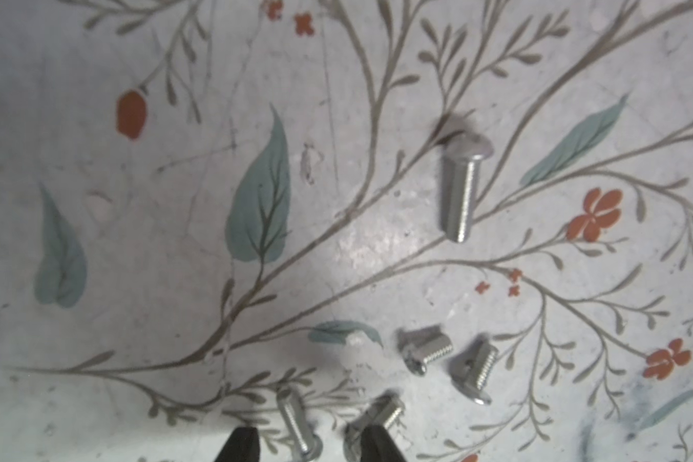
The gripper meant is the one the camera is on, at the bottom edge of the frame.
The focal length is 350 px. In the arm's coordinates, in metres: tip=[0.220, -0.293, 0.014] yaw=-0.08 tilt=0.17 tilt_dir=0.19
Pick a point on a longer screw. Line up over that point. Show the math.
Longer screw: pixel (460, 184)
Going straight down, the gripper lands at: (312, 415)
Offset right in the picture ~ 0.037 m
Offset up in the picture ~ 0.065 m
Picture right, in the arm's axes = (cos(yaw), sin(yaw)) = (cos(-0.08), sin(-0.08)) = (0.997, -0.080)
Picture up, in the arm's axes = (-sin(yaw), cos(yaw)) = (0.080, 0.997)
Move = offset right * picture right + offset up * picture up = 0.037 * (0.997, -0.080) + 0.065 * (0.080, 0.997) = (0.042, 0.062) m
New position = tip + move = (0.220, -0.293) + (0.042, 0.062) = (0.262, -0.231) m
Length of the move = sqrt(0.042**2 + 0.062**2) = 0.075 m
Lined up to begin with (within 0.02 m)? 0.075 >= 0.02, so no
